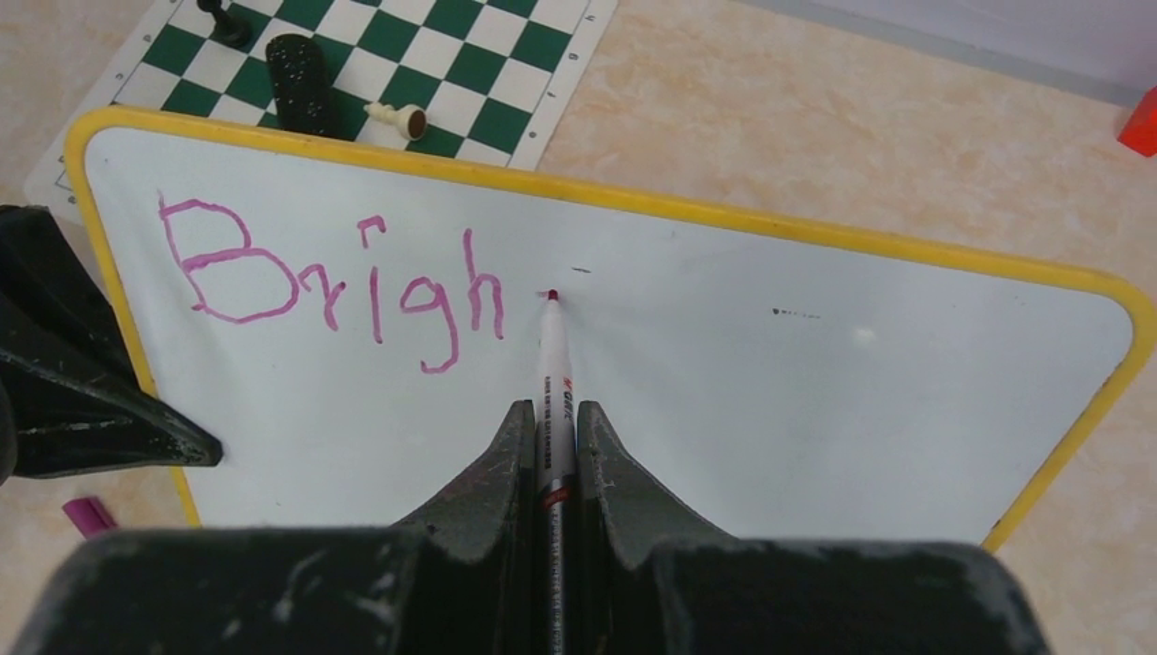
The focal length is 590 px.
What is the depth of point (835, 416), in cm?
20.6
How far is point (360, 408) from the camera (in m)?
0.23
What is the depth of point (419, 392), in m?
0.23
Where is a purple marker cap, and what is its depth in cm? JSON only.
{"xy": [86, 511], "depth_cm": 36.1}
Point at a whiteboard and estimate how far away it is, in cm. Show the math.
Pixel: (845, 392)
Edge pixels: (118, 308), (1063, 461)
Size in pixels = √((1063 − 118)² + (461 − 308)²) = 957 px
Physical size ≈ 34.8 cm
Distance from the camera = focal length × physical size ÷ size in pixels = 590 × 34.8 ÷ 957 = 21.5 cm
